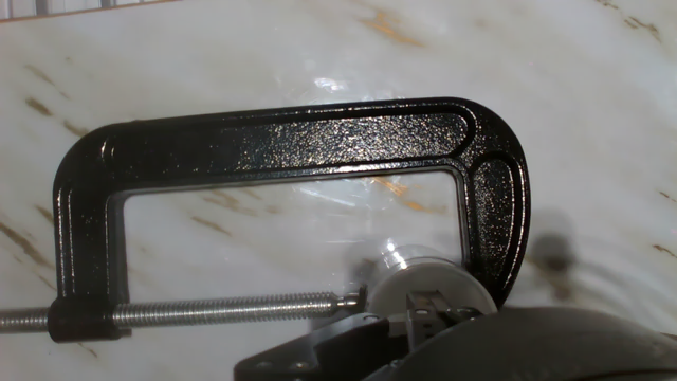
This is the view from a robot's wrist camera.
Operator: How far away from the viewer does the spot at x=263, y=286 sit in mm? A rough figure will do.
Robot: 312 millimeters
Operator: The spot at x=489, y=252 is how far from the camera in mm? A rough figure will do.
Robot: 297 millimeters
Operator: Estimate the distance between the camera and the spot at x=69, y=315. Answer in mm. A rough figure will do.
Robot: 290 millimeters
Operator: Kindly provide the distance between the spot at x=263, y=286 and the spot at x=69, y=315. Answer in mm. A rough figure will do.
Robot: 116 millimeters
